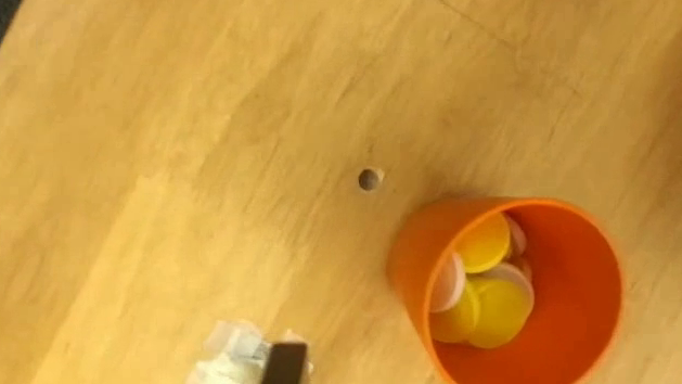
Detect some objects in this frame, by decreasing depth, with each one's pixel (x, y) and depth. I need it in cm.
- yellow plastic disc: [505, 305], 32.3 cm
- yellow plastic disc: [457, 324], 31.5 cm
- yellow plastic disc: [486, 245], 30.7 cm

